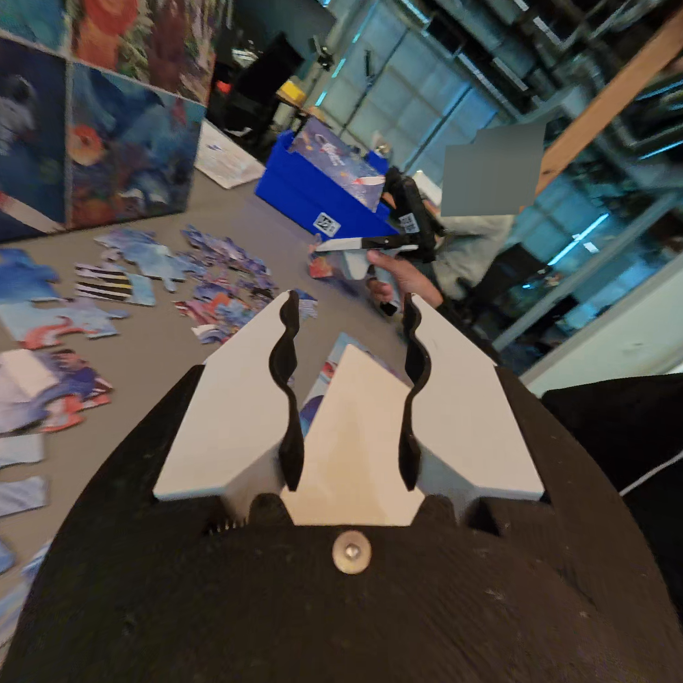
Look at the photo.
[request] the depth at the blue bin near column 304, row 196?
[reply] 574 mm
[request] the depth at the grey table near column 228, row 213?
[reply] 448 mm
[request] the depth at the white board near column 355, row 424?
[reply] 300 mm
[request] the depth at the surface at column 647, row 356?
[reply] 2538 mm
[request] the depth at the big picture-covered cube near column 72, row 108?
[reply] 213 mm
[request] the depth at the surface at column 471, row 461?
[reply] 68 mm
